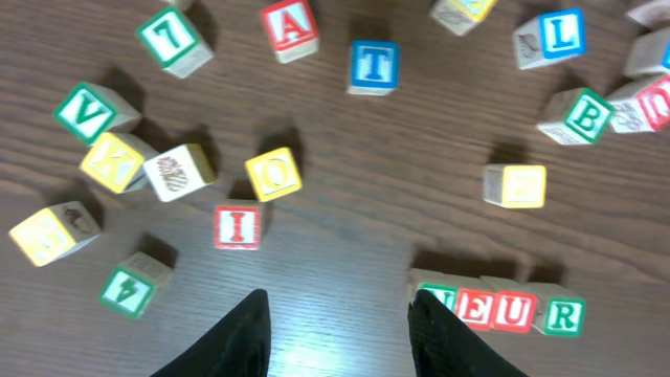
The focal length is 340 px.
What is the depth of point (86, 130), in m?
0.216
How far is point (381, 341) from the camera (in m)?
0.279
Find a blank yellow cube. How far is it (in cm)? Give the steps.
Location: (119, 152)
Edges: (105, 185), (137, 137)
Span in the image = sqrt((137 - 105)^2 + (185 - 137)^2) = 58 px
Real span ≈ 3.8 cm
Depth = focal length * real span / span in the image = 340 * 3.8 / 58 = 22.3 cm
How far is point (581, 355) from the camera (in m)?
0.293
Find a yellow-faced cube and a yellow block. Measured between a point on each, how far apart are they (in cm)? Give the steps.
Yellow-faced cube: at (273, 173), depth ≈ 22.8 cm
Yellow block: at (43, 239), depth ≈ 22.1 cm
Offset across the image ≈ 15.7 cm
Depth offset = 22.8 - 22.1 = 0.7 cm
Distance = sqrt(offset across the image^2 + depth offset^2) = sqrt(15.7^2 + 0.7^2) = 15.7 cm
